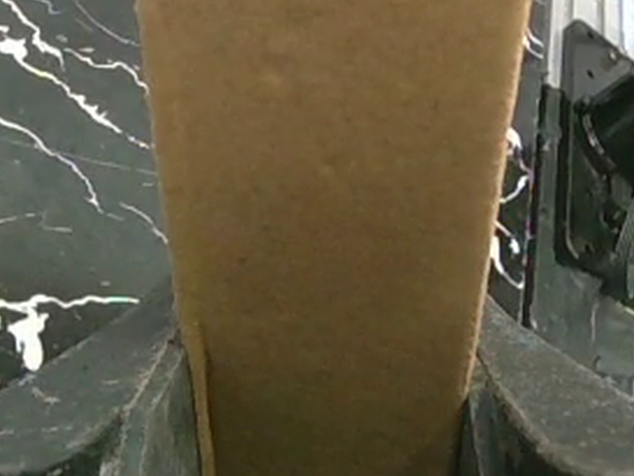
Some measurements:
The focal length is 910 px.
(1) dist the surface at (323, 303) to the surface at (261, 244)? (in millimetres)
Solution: 9 mm
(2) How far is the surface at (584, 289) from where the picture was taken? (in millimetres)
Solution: 455 mm
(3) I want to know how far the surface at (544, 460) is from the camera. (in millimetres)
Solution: 65 mm
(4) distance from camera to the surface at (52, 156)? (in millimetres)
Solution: 313 mm
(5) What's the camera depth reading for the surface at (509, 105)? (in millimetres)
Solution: 79 mm
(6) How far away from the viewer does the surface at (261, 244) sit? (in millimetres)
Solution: 90 mm
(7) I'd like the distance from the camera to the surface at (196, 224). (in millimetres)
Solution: 89 mm
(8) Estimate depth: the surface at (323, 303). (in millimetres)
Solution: 94 mm
